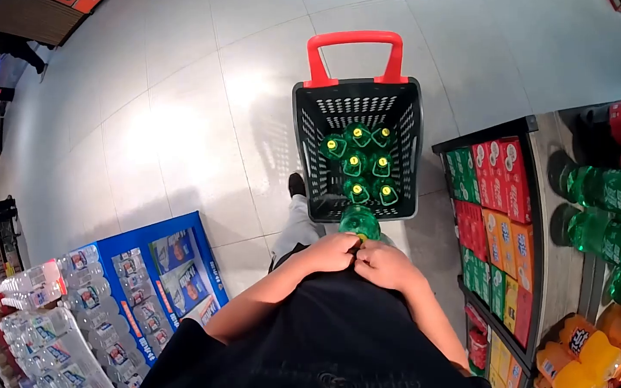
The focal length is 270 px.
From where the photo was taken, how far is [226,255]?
4.878 ft

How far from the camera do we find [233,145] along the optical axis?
1440 millimetres

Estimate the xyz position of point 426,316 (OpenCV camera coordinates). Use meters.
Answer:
(0.192, 0.201, 0.371)

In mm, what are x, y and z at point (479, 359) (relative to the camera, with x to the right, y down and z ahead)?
(974, 949, 1069)

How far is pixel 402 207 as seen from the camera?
93.2 centimetres

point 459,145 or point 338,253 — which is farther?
point 459,145

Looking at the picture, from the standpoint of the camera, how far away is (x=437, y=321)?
36.8 centimetres

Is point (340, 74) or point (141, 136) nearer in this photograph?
point (340, 74)

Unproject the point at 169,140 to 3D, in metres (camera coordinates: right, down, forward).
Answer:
(-0.901, -0.346, 1.490)

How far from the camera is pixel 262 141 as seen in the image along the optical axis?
1420mm

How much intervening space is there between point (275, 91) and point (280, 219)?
713mm

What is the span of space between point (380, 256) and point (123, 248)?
40.02 inches

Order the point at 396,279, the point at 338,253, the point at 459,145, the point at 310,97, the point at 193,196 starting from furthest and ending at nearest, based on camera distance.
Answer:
1. the point at 193,196
2. the point at 459,145
3. the point at 310,97
4. the point at 338,253
5. the point at 396,279

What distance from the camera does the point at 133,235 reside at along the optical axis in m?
0.970

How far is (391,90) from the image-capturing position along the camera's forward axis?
77.0 cm

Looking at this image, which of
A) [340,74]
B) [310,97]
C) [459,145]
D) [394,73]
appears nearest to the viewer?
[394,73]

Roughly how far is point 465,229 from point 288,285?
973mm

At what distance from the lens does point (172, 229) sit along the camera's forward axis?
1265 mm

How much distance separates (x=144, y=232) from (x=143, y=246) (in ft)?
0.232

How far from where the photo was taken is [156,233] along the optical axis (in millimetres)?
1132

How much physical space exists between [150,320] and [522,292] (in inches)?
56.43

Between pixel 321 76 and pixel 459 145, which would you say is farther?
pixel 459 145

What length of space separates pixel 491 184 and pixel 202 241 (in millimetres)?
1476
